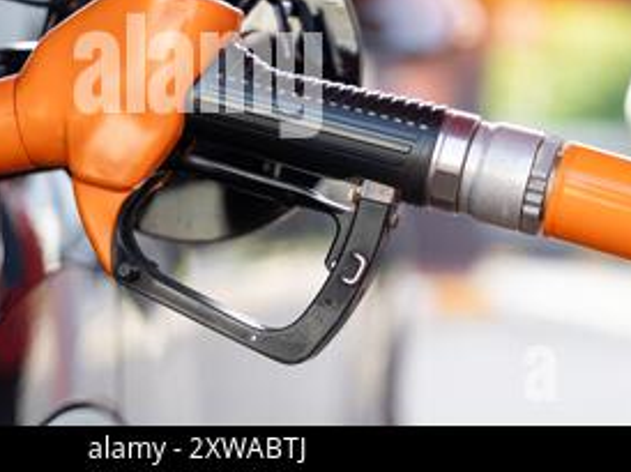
Report the depth value at the hose connector at pixel (491,171).
1: 881mm 2: 1757mm
-> 1
Pick the nearer of point (14,226) and the orange fuel nozzle at pixel (97,97).
1: the orange fuel nozzle at pixel (97,97) 2: point (14,226)
-> 1
From where the camera is, is point (268,272) the more distant one compared to point (84,353)?
1: No 2: Yes
-> 2
What is the distance between the camera and point (88,67)?
1: 925mm 2: 532mm
-> 1
